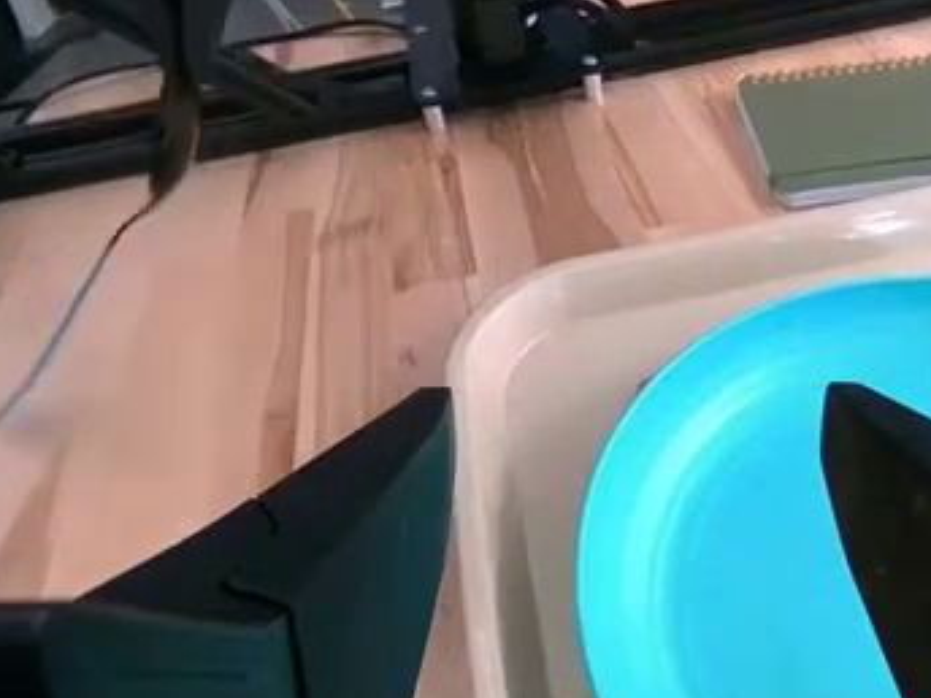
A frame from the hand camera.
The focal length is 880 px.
For the fingers to line up with the plate at pixel (726,634), the hand should shift four centimetres to the right.
The tray at pixel (594,320) is located twenty-nine centimetres from the end effector's fingertips.
The fingertips would draw level with the plate at pixel (726,634) after a forward move of twelve centimetres.
In the tool frame, the up-or-down offset from the tool line to the plate at pixel (726,634) is fifteen centimetres down.
